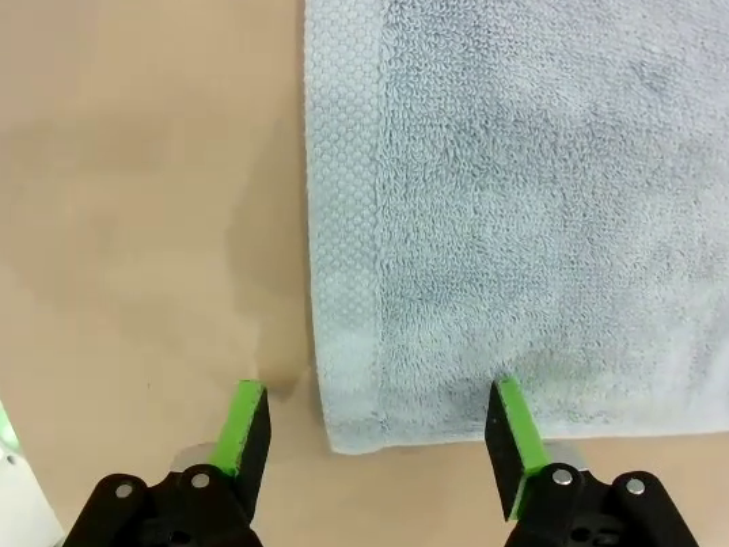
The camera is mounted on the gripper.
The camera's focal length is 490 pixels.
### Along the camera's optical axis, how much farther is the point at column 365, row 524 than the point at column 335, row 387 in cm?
around 2.8 centimeters

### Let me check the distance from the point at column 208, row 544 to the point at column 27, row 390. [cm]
around 14.0 centimeters

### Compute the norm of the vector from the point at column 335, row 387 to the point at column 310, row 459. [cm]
around 3.5 centimeters

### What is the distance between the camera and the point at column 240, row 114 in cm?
around 12.1 centimeters

